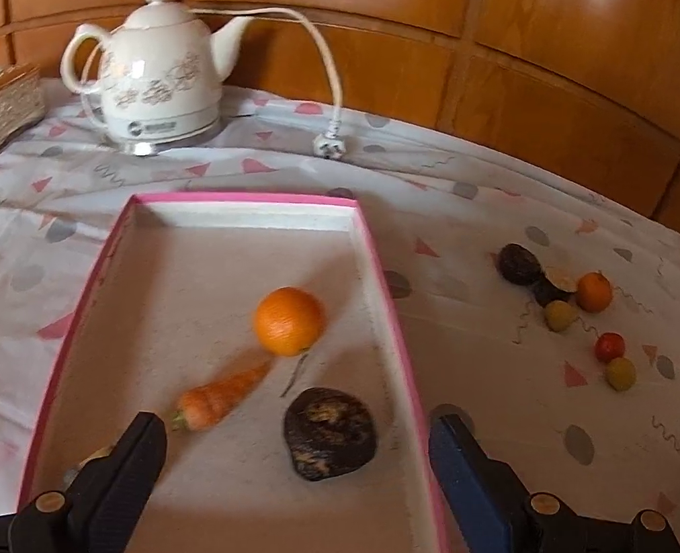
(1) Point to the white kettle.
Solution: (159, 87)
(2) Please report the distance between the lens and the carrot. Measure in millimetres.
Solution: approx. 196 mm
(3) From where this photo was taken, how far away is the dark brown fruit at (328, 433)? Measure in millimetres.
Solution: approx. 182 mm
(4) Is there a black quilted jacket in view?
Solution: no
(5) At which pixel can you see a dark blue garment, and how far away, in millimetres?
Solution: I can't see the dark blue garment here.
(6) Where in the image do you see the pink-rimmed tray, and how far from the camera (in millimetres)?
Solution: (333, 269), 309 mm
